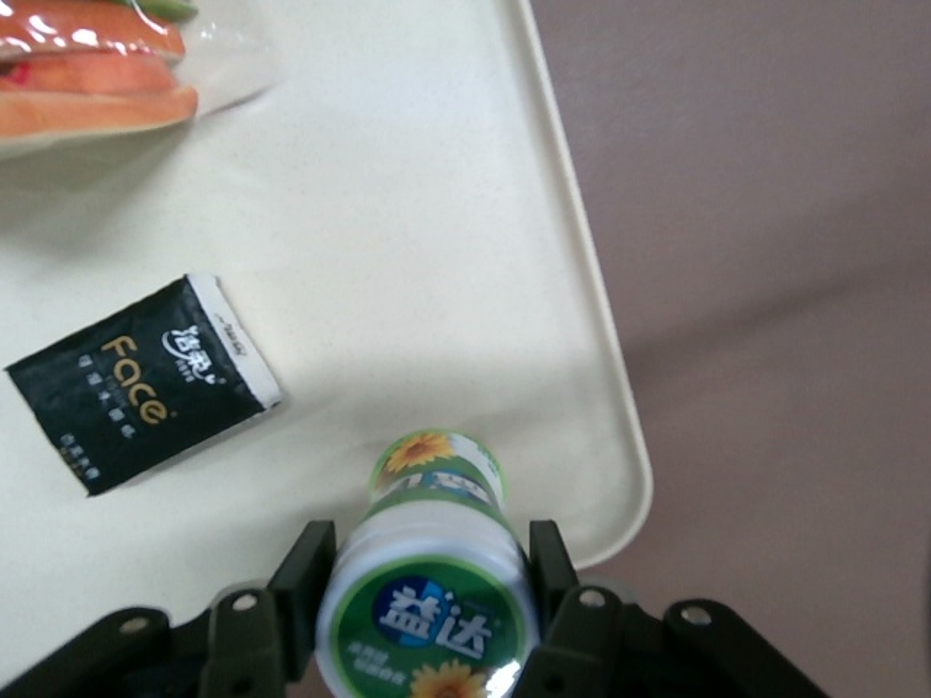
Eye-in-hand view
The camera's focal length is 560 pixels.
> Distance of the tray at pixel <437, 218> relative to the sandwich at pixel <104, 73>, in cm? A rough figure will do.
approximately 11 cm
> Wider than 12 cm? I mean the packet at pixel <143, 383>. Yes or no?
no
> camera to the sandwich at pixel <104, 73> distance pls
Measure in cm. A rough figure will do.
approximately 16 cm
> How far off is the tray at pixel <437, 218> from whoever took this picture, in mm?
approximately 211 mm
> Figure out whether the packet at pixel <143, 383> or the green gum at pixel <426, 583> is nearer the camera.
the green gum
